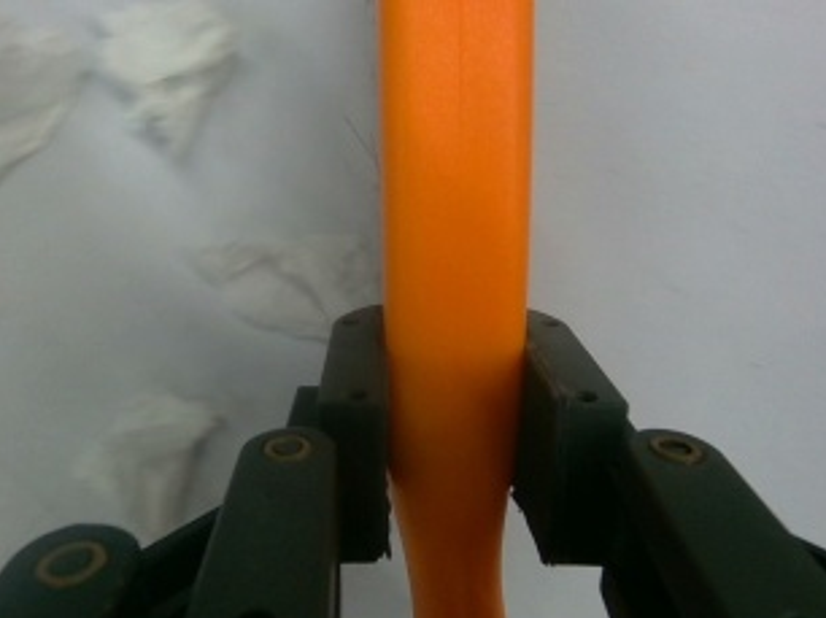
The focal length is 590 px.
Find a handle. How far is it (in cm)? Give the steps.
Pixel: (457, 203)
Endpoints: (384, 323), (525, 323)
Size in pixels = 525 - 384 = 141 px
Actual size ≈ 2.1 cm
Depth = focal length · actual size / size in pixels = 590 · 2.1 / 141 = 8.8 cm
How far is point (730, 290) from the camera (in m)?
0.167
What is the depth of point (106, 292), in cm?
15.5
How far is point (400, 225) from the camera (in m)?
0.086
